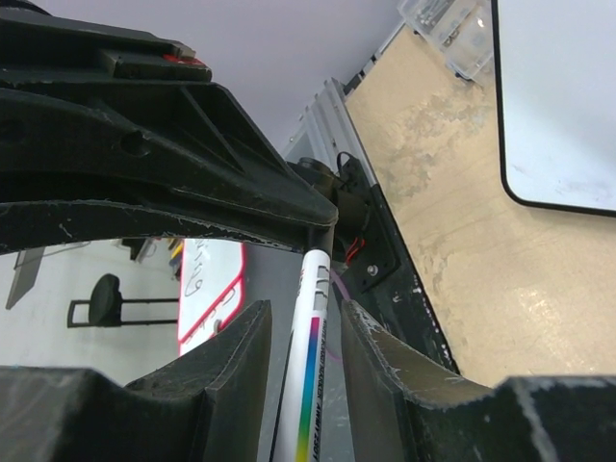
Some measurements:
The spot at (443,353) is how far from the camera (centimeters)? No need to be exact. Reply in plain English.
=> I'd estimate 42cm.
Would you say the spot at (227,342) or the spot at (488,260) is farther from the camera? Reply in plain English.
=> The spot at (488,260) is further.
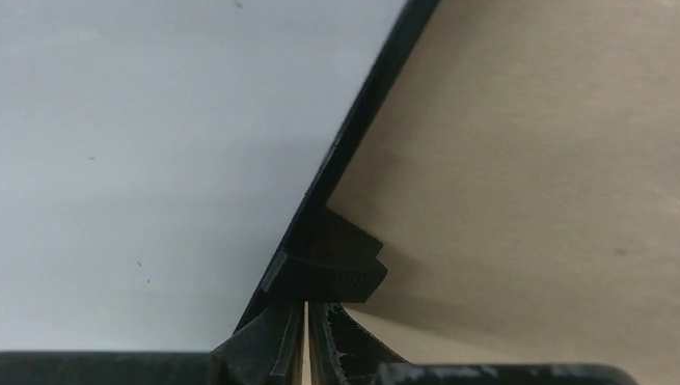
The spot at (68,177) is how far from the camera (centimeters)? No need to be exact. Reply in plain English.
=> I'd estimate 15cm.
Would you say the spot at (541,319) or the spot at (131,250) is farther from the camera? Reply in plain English.
=> The spot at (131,250) is further.
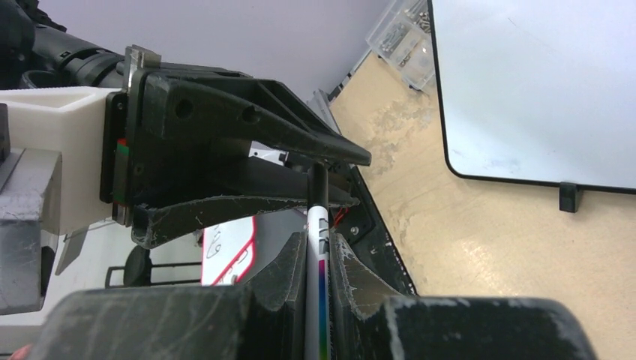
The spot at (101,121) is how far from the camera (centimeters)? No need to be exact. Reply in plain English.
=> I'd estimate 13cm.
Would you say the spot at (177,36) or the spot at (507,118) is farther from the camera? Reply in plain English.
=> The spot at (177,36) is further.
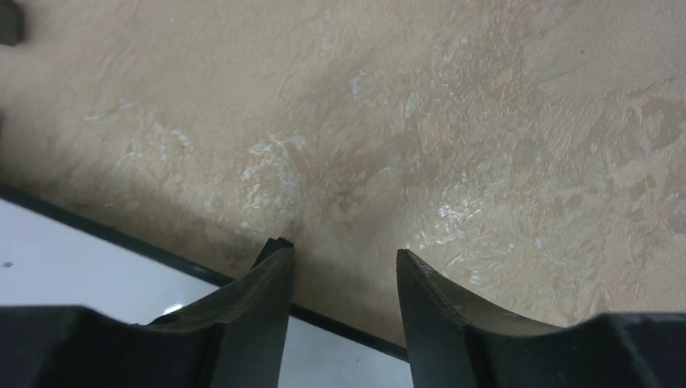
The spot at (577,52) is how far from the camera (centimeters)? No need to be exact. Reply in plain English.
=> I'd estimate 17cm.
